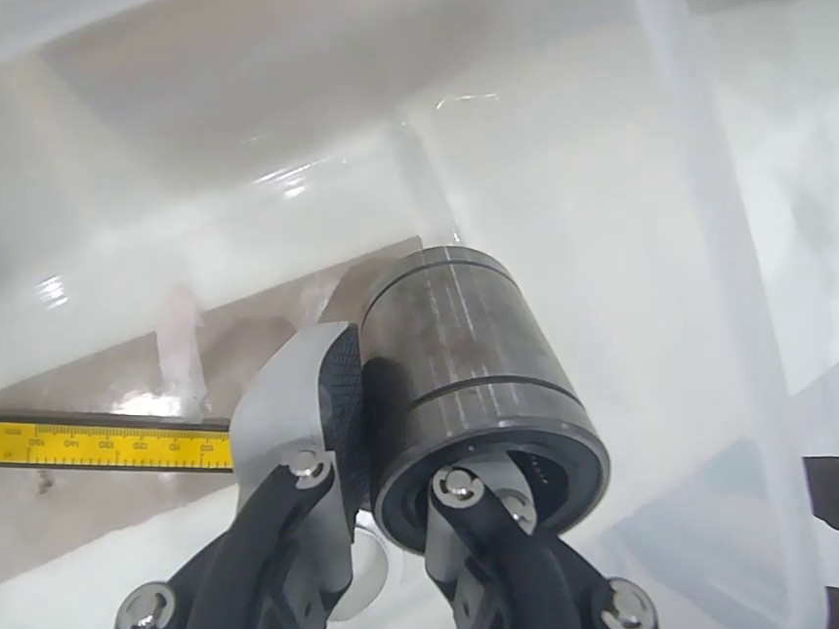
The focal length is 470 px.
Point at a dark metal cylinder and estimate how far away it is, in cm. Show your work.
Position in the image: (471, 376)
Endpoints: (363, 409), (568, 380)
Size in the image = √((568 − 363)² + (409 − 380)²) = 207 px
Real size ≈ 4.9 cm
Distance from the camera = focal length × real size / size in the image = 470 × 4.9 / 207 = 11.1 cm
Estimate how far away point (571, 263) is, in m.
0.192
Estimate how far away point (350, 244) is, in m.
0.167
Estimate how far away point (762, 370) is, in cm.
10.2
